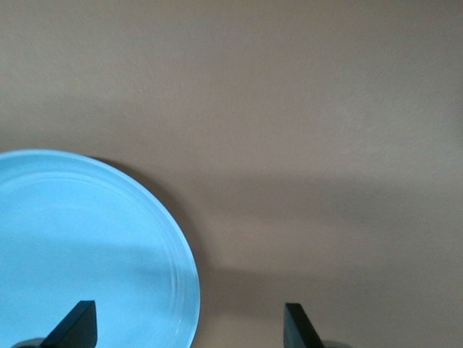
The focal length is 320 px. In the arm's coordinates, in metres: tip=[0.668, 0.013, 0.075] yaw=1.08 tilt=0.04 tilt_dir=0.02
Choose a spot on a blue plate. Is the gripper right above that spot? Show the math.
Blue plate: at (53, 230)
Where the gripper would land: (196, 266)
Offset right in the image ≈ -0.101 m
Offset up in the image ≈ 0.025 m
Image right, in the arm's axes = (cos(yaw), sin(yaw)) = (cos(1.08), sin(1.08)) = (0.471, 0.882)
Image up, in the arm's axes = (-sin(yaw), cos(yaw)) = (-0.882, 0.471)
Move = offset right * image right + offset up * image up = -0.101 * (0.471, 0.882) + 0.025 * (-0.882, 0.471) = (-0.070, -0.077) m
Goal = tip + move = (0.668, 0.013) + (-0.070, -0.077) = (0.598, -0.064) m
Distance to move = sqrt((-0.070)^2 + (-0.077)^2) = 0.104 m
Lined up (within 0.02 m)? 0.104 >= 0.02, so no
